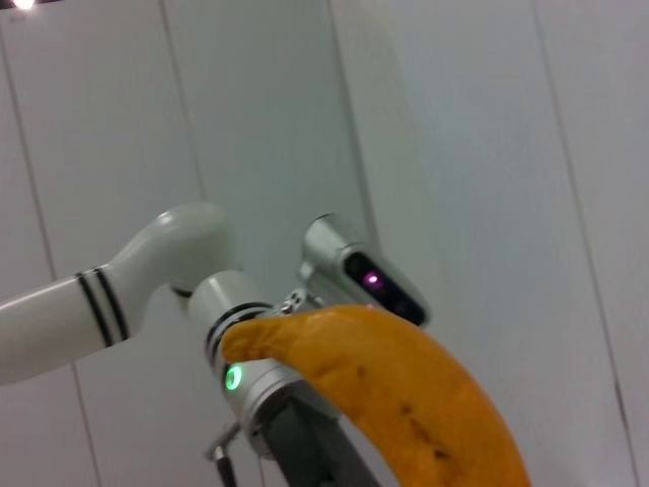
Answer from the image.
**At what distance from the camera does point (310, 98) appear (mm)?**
1347

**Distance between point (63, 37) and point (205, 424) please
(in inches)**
35.2

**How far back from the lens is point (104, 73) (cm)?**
133.6

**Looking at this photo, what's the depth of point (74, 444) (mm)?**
1367

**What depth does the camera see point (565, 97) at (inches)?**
23.3

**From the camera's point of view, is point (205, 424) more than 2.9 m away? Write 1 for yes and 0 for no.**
0

